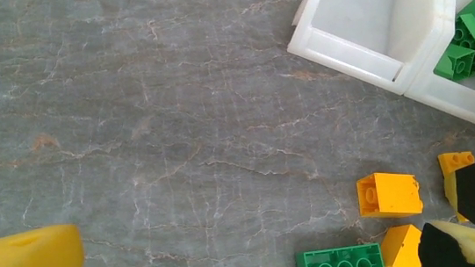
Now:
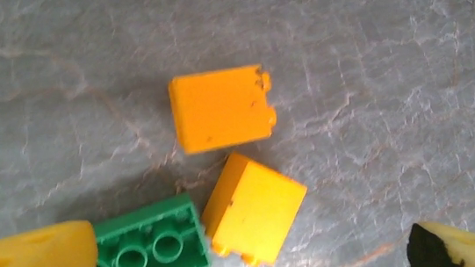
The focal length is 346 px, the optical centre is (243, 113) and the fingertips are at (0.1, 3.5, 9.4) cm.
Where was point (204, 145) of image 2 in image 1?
[388, 209]
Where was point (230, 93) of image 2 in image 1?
[400, 185]
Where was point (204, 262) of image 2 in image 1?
out of view
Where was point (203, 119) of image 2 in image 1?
[388, 195]
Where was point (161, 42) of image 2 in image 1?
[354, 160]
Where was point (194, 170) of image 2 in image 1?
[368, 234]
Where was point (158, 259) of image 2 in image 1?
out of view
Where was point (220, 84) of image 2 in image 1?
[396, 180]
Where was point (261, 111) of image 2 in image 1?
[415, 199]
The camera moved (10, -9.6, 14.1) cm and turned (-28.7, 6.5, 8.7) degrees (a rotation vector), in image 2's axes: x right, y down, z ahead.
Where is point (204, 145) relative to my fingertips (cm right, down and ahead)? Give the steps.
Match in image 1: (388, 209)
Lens distortion: small
With the camera's turn undone = (388, 209) rotated by (28.7, -6.5, -8.7) degrees = (343, 13)
Shift in x = 343 - 204 = 139 px
Pixels from centre = 343 - 243 = 100 px
Depth = (focal length × move right - pixels from centre × move ahead) / shift = (346 × 10 - 100 × 14.1) / 139 = (3460 - 1410) / 139 = 2050 / 139 = 14.7 cm
Right of the camera = (x - centre x) × depth / focal length = (204 - 243) × 14.7 / 346 = -1.7 cm
Down from the camera = (y - centre y) × depth / focal length = (145 - 113) × 14.7 / 346 = 1.4 cm
From the fingertips = (right, down, depth) - fingertips = (-1.7, 1.4, 14.7) - (0.1, 3.5, 9.4) = (-1.8, -2.1, 5.3) cm
Between the fingers? no
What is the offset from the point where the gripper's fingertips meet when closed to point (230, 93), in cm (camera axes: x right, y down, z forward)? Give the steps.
Match in image 1: (400, 185)
Lens distortion: small
With the camera's turn undone = (400, 185) rotated by (28.7, -6.5, -8.7) degrees = (355, -13)
Shift in x = 355 - 230 = 125 px
Pixels from centre = 355 - 243 = 112 px
Depth = (focal length × move right - pixels from centre × move ahead) / shift = (346 × 10 - 112 × 14.1) / 125 = (3460 - 1579.2) / 125 = 1880.8 / 125 = 15.0 cm
Right of the camera = (x - centre x) × depth / focal length = (230 - 243) × 15.0 / 346 = -0.6 cm
Down from the camera = (y - centre y) × depth / focal length = (93 - 113) × 15.0 / 346 = -0.9 cm
From the fingertips = (right, down, depth) - fingertips = (-0.6, -0.9, 15.0) - (0.1, 3.5, 9.4) = (-0.7, -4.4, 5.6) cm
Between the fingers? no
